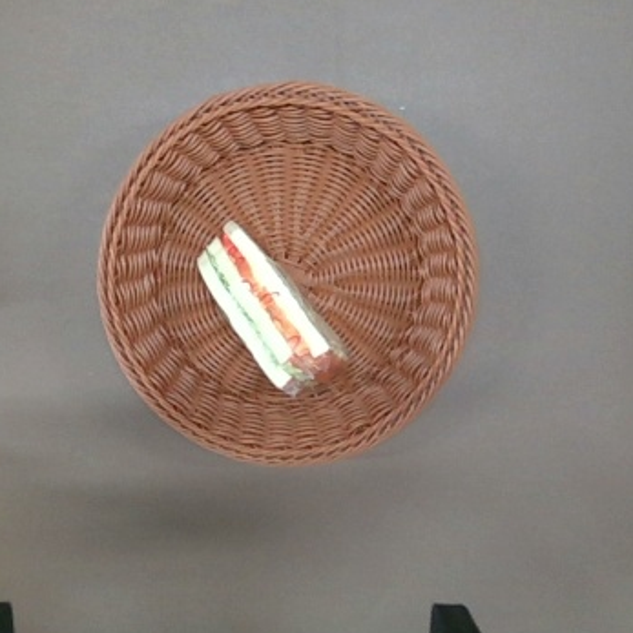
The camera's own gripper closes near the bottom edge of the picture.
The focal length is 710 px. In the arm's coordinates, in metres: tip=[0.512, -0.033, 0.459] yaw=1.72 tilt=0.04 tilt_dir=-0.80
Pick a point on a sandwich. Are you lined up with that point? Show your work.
Sandwich: at (270, 307)
Spot straight below the gripper: (277, 372)
Offset right in the image ≈ -0.005 m
Offset up in the image ≈ 0.042 m
Image right, in the arm's axes = (cos(yaw), sin(yaw)) = (cos(1.72), sin(1.72)) = (-0.149, 0.989)
Image up, in the arm's axes = (-sin(yaw), cos(yaw)) = (-0.989, -0.149)
Move = offset right × image right + offset up × image up = -0.005 × (-0.149, 0.989) + 0.042 × (-0.989, -0.149) = (-0.041, -0.011) m
Target = tip + move = (0.512, -0.033) + (-0.041, -0.011) = (0.471, -0.044) m
Distance to move = √((-0.041)² + (-0.011)²) = 0.042 m
Lined up (within 0.02 m)? 0.042 ≥ 0.02, so no
